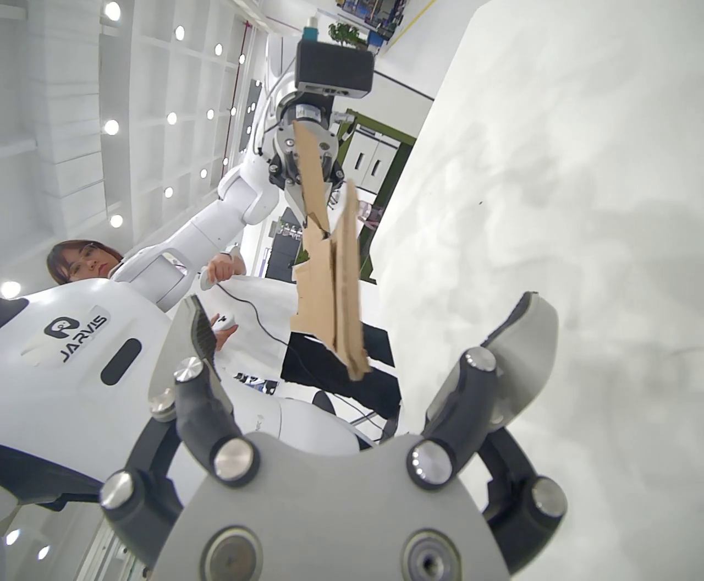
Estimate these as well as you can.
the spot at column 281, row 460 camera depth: 57 millimeters.
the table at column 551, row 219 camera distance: 239 millimeters.
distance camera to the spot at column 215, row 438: 60 millimeters.
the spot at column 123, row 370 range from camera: 314 millimeters.
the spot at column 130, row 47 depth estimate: 3300 millimeters.
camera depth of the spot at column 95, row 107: 3315 millimeters.
